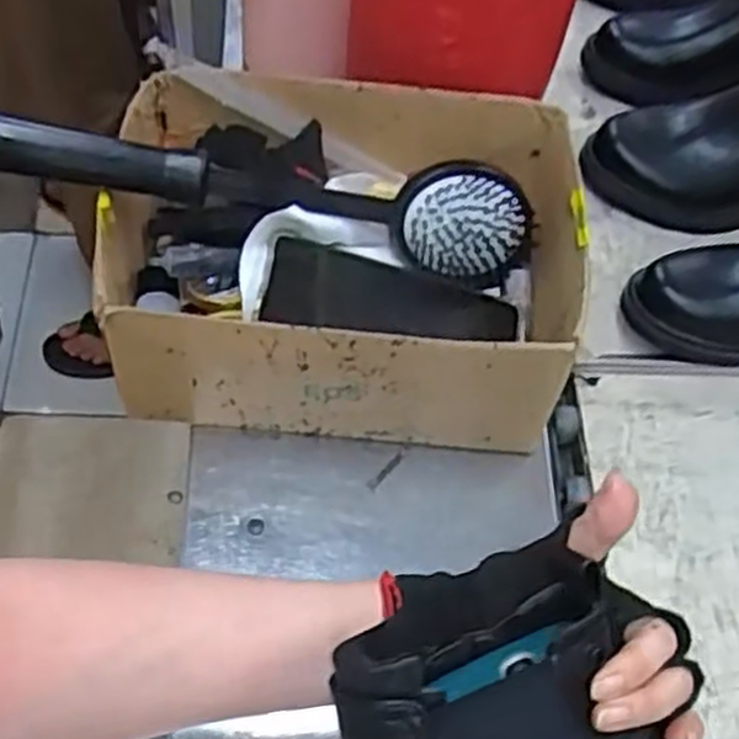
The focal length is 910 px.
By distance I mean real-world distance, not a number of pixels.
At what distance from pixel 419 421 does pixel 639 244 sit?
283 millimetres

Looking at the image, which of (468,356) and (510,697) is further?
(468,356)

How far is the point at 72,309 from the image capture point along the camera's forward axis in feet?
5.113

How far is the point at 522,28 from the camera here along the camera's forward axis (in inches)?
24.94

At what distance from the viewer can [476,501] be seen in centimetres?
56.9

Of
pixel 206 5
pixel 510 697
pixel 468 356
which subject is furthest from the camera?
pixel 206 5

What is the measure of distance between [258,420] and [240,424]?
12 mm

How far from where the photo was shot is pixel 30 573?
339 mm

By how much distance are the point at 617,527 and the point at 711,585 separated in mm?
281

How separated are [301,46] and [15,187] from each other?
102.5cm

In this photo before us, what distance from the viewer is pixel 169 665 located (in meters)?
0.341

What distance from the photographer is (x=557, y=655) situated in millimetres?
332

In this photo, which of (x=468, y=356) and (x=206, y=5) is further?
(x=206, y=5)

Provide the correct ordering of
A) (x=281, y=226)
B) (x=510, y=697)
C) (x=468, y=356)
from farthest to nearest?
1. (x=281, y=226)
2. (x=468, y=356)
3. (x=510, y=697)

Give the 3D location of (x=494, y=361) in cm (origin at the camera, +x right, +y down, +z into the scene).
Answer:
(6.6, 0.0, 51.1)

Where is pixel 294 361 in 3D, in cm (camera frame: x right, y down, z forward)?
(-4.3, -0.1, 52.0)

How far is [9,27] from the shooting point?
146.4 centimetres

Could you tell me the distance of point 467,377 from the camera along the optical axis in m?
0.521

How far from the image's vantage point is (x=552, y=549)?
360 millimetres

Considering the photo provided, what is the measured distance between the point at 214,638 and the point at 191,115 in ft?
1.270

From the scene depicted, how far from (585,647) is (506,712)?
38 mm

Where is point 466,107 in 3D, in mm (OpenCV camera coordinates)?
(56, -151, 615)
